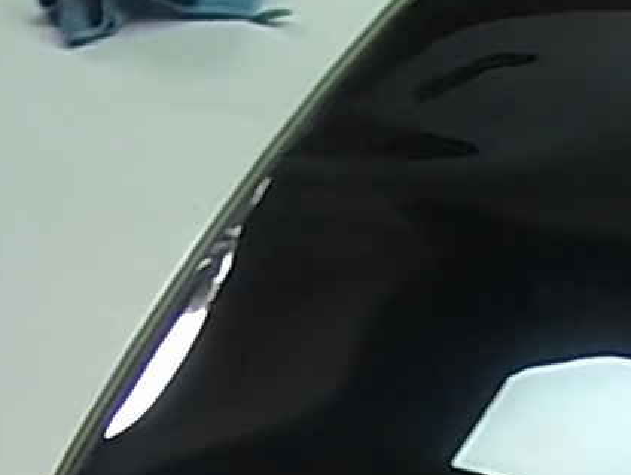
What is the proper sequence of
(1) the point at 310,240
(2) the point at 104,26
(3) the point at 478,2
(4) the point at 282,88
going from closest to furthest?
1. (2) the point at 104,26
2. (4) the point at 282,88
3. (3) the point at 478,2
4. (1) the point at 310,240

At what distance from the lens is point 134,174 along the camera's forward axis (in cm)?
79.4

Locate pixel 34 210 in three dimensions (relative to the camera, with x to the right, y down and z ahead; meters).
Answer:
(-0.225, -0.022, 0.744)

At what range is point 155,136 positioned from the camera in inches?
30.22

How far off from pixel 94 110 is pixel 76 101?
0.61 inches

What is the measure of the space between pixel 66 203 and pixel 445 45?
38.6 cm

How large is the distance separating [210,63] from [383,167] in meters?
0.301

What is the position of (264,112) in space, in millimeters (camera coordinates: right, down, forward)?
(-43, -104, 796)

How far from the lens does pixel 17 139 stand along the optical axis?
739 millimetres

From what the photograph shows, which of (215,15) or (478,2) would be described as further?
(478,2)

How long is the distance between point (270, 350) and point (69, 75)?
1.705 feet

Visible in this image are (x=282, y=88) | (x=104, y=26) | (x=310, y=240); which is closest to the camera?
(x=104, y=26)

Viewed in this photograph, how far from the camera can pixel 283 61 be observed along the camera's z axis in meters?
0.751

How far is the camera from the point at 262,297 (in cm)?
108.3

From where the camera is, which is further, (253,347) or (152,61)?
(253,347)

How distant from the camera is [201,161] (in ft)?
2.624

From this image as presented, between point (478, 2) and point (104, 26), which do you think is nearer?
point (104, 26)

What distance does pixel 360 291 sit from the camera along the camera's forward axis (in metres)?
1.122

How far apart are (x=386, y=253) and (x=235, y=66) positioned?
16.18 inches

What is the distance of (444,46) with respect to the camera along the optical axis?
2.975 feet

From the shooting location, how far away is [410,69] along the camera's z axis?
2.990 feet

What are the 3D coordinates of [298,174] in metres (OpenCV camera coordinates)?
(-0.017, -0.061, 0.926)

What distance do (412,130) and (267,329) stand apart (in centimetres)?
30.4
